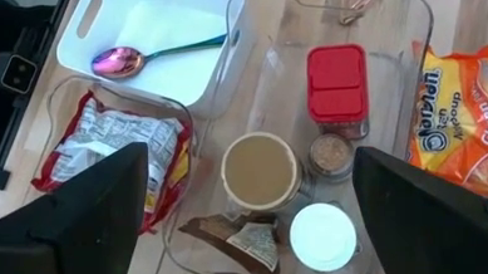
* **the jar at pixel column 338, row 104 depth (from camera):** 13.1 inches
* **the jar at pixel column 338, row 104 measured width:** 1.9 inches
* **the jar at pixel column 338, row 104 len:** 2.9 inches
